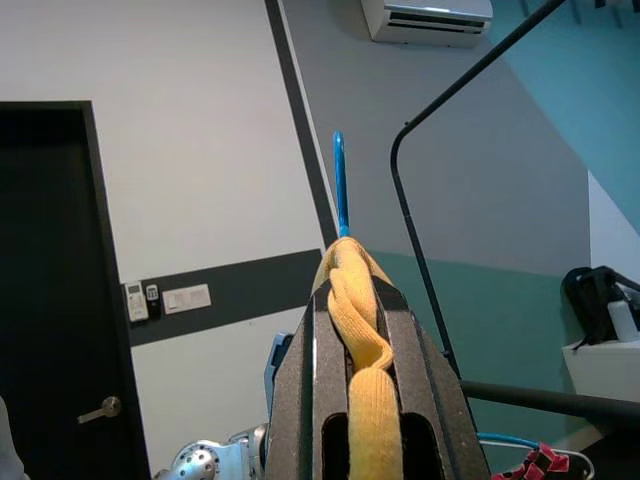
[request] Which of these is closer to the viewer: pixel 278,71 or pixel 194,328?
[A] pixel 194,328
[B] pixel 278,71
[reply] [A] pixel 194,328
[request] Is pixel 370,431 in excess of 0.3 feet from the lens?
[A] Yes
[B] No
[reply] [B] No
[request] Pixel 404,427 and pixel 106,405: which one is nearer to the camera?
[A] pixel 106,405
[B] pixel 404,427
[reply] [B] pixel 404,427
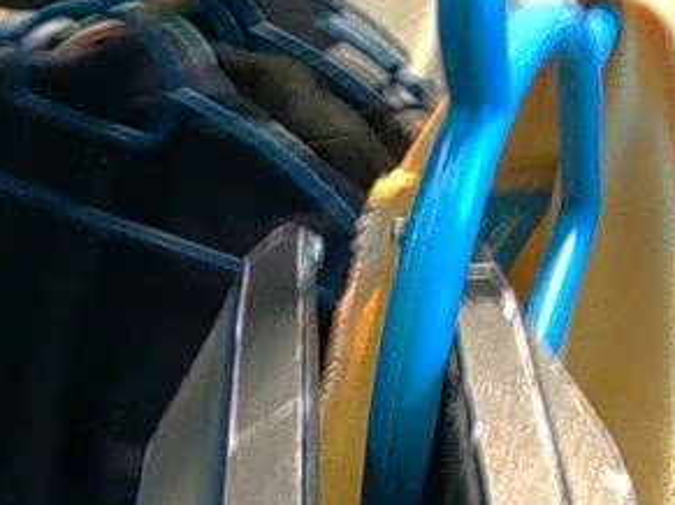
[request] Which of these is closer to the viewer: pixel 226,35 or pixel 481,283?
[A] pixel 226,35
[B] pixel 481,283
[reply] [B] pixel 481,283
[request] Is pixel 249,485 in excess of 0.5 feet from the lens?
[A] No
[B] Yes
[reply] [A] No
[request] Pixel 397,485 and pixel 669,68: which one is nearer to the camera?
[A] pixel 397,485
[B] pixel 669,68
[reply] [A] pixel 397,485
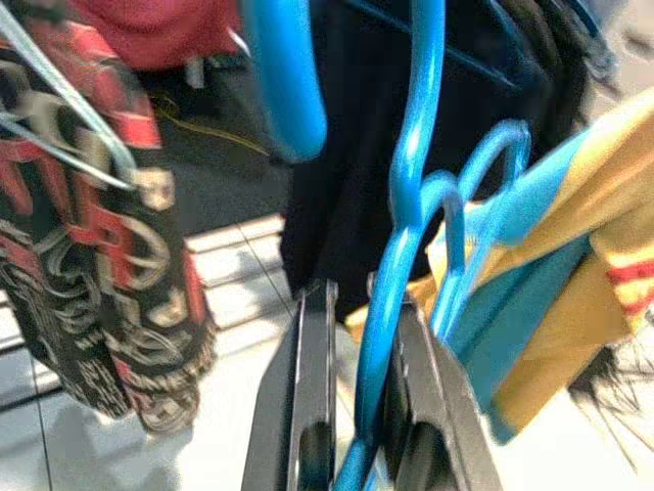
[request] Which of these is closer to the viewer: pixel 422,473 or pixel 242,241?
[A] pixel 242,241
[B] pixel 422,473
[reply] [B] pixel 422,473
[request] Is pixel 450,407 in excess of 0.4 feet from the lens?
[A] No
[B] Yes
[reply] [A] No
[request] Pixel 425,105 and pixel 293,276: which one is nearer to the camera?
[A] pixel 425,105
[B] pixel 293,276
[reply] [A] pixel 425,105
